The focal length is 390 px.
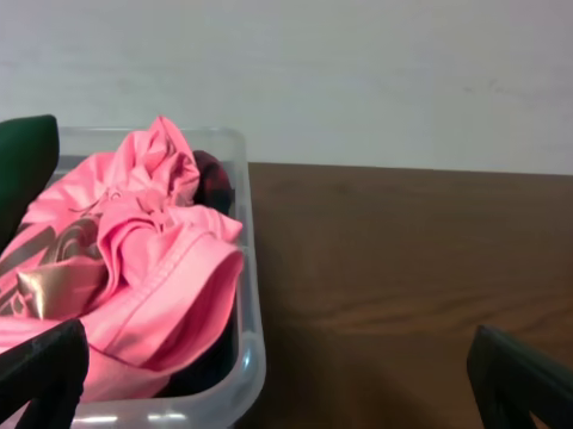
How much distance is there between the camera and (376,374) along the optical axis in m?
0.292

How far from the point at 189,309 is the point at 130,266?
0.118 feet

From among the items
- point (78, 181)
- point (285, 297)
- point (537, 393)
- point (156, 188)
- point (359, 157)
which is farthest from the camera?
point (359, 157)

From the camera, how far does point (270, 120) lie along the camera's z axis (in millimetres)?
581

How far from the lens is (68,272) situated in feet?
0.485

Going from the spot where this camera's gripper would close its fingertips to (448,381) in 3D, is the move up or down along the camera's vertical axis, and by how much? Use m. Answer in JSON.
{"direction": "down", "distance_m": 0.090}

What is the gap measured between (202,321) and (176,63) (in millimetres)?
475

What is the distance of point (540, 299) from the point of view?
1.231 ft

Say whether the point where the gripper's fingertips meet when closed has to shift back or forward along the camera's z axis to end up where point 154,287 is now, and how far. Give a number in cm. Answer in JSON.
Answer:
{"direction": "forward", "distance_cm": 4.2}

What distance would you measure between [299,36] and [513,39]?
29.9 centimetres

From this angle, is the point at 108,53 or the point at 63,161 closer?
the point at 63,161

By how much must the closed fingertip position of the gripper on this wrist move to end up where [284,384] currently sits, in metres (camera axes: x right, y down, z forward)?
(0.001, 0.089, 0.185)

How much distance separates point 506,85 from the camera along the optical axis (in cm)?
57.0

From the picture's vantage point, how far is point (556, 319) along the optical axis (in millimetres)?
352

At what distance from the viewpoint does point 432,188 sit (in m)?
0.576

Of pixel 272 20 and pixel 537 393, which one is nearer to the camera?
pixel 537 393

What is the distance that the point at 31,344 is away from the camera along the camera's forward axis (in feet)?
0.250

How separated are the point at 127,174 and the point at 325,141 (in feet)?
1.393

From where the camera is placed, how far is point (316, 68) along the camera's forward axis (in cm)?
54.6

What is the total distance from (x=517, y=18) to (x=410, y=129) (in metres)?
0.196

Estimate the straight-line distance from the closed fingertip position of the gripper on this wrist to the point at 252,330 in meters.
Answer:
0.054

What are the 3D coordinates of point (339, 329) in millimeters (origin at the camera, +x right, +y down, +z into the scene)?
(45, 97, 329)

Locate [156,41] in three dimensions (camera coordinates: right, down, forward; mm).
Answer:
(-175, -234, 515)

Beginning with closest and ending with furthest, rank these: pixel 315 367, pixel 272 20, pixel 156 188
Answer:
pixel 156 188 → pixel 315 367 → pixel 272 20

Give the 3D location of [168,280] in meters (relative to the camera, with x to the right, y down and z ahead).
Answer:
(-0.043, 0.024, 0.139)

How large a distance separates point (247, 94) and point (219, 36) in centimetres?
8.6

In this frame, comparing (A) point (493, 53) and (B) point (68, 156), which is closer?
(B) point (68, 156)
